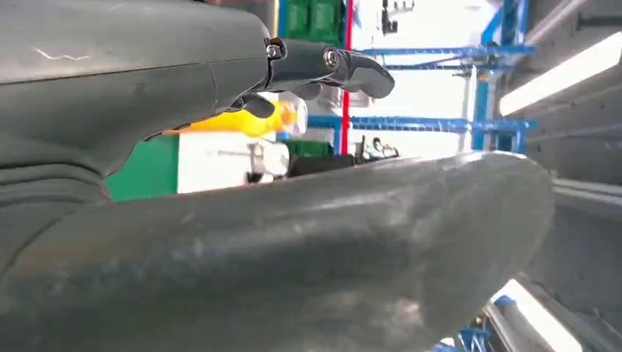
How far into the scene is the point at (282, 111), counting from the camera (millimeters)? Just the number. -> 450
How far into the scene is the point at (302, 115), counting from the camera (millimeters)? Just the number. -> 465
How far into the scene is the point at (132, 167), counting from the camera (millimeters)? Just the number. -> 518
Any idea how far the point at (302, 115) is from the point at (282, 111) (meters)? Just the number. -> 0.032
